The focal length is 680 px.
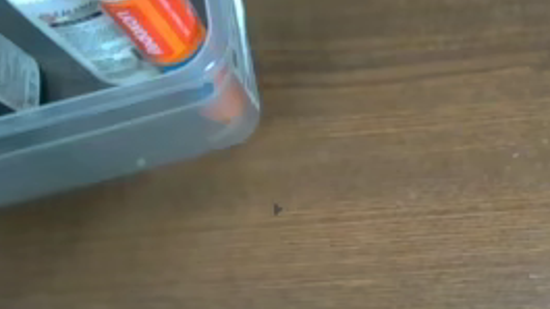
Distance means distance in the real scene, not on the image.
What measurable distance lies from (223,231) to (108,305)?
6.7cm

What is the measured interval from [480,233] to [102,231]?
7.60 inches

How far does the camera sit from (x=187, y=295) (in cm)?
34.5

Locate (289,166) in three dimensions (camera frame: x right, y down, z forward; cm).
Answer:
(0.9, 0.6, 35.3)

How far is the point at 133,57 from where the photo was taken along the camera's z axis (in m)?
0.347

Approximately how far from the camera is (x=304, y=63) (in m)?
0.369

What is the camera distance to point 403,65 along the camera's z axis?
356 mm

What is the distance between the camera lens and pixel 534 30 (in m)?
0.344

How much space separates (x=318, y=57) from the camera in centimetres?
36.8

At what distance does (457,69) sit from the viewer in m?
0.348

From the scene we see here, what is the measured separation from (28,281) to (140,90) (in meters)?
0.145

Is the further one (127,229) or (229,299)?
(127,229)

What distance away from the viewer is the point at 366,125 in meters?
0.350

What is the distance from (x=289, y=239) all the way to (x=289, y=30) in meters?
0.117

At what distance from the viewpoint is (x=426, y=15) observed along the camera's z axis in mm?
361

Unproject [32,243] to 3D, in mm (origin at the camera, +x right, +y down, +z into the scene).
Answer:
(-123, 46, 373)

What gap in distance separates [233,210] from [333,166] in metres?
0.055

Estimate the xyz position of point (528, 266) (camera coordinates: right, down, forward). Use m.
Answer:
(0.122, 0.054, 0.309)

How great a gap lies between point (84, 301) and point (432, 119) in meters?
0.199
